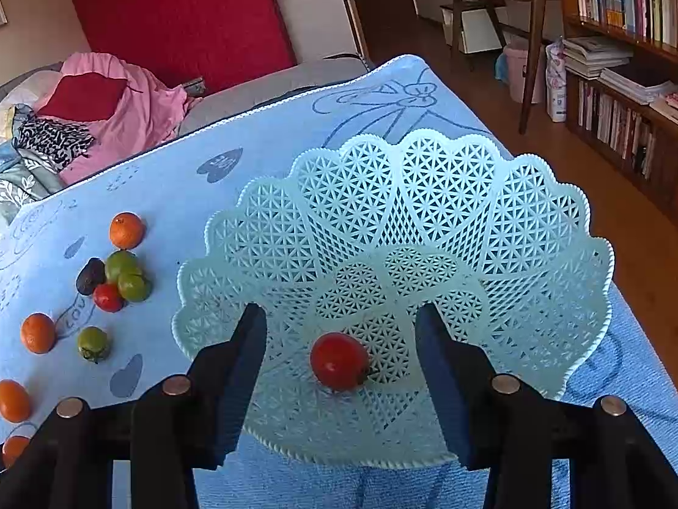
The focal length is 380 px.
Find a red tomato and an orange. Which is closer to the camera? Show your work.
Red tomato: at (340, 360), depth ≈ 16.7 cm
Orange: at (37, 333), depth ≈ 25.3 cm
Compare the depths: 16.7 < 25.3
Closer: red tomato
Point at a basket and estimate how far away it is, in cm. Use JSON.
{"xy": [370, 230], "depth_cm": 26.2}
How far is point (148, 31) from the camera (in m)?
2.671
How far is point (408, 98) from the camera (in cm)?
43.0
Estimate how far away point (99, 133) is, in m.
1.347
